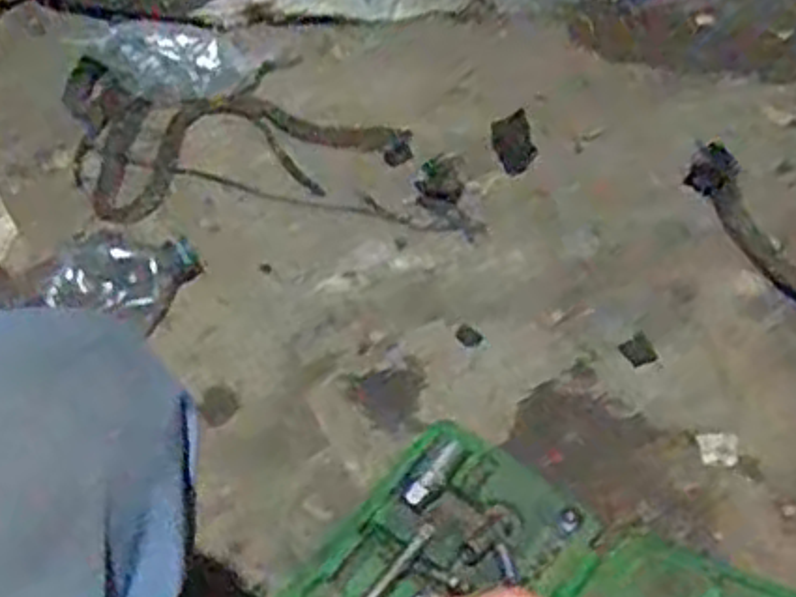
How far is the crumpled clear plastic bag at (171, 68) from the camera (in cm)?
114.6
